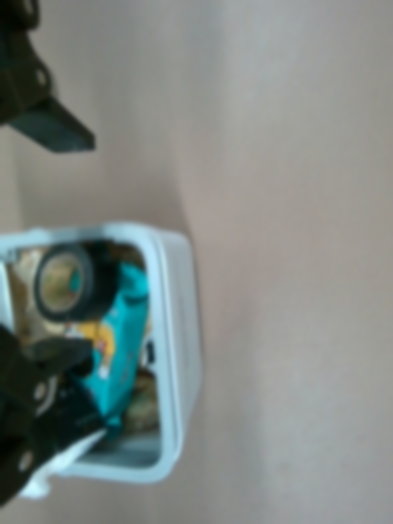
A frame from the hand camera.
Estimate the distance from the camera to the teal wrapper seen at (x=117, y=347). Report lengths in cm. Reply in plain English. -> 18.7 centimetres or so.
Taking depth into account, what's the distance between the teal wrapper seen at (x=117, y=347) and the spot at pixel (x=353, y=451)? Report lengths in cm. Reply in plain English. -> That's roughly 23.1 centimetres.
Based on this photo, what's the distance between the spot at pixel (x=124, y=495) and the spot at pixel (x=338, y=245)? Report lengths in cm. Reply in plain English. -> Straight line: 31.8 centimetres.
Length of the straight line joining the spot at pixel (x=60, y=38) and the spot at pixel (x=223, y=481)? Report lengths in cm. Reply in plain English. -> That's roughly 44.7 centimetres.
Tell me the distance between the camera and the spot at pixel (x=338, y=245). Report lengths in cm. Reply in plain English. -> Somewhere near 26.3 centimetres.
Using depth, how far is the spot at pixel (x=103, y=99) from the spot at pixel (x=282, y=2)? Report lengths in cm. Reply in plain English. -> About 17.4 centimetres, straight-line.
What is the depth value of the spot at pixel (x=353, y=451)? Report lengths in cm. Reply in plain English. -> Estimated at 27.1 centimetres.
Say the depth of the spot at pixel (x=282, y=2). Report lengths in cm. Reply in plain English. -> Its depth is about 26.0 centimetres.
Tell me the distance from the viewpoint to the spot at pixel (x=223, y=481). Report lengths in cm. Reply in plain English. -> I'd say 29.6 centimetres.
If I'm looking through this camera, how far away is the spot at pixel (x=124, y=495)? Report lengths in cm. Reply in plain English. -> It's roughly 31.8 centimetres from the lens.
